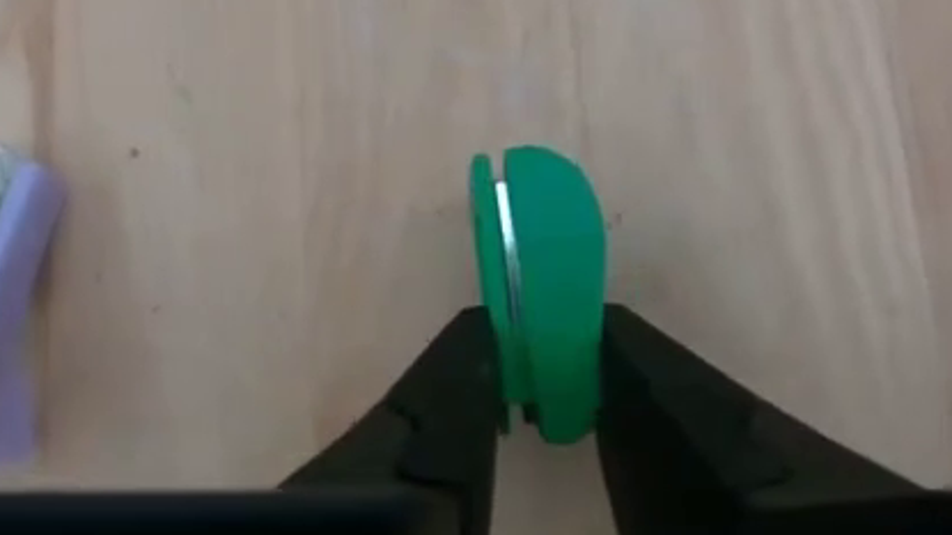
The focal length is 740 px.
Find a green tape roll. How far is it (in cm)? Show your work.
Pixel: (540, 260)
Opposite edges: (534, 147), (554, 443)
Size in pixels = √((554 − 534)² + (443 − 147)²) = 297 px
Physical size ≈ 3.8 cm
Distance = focal length × physical size / size in pixels = 740 × 3.8 / 297 = 9.5 cm
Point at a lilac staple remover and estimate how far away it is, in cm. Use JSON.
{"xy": [1, 281], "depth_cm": 11.6}
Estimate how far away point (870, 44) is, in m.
0.113
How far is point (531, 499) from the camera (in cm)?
10.9
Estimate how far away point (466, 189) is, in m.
0.118
